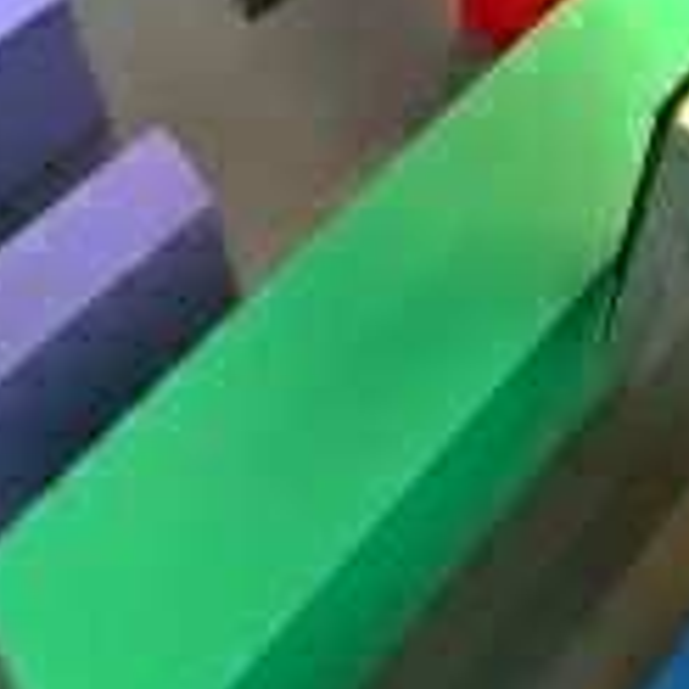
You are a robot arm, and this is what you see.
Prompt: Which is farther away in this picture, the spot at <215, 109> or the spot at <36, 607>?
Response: The spot at <215, 109>.

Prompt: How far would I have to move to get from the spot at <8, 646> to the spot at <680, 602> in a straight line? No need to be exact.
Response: About 11 centimetres.

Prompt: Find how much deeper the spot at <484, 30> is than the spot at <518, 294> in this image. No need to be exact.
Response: About 8 centimetres.

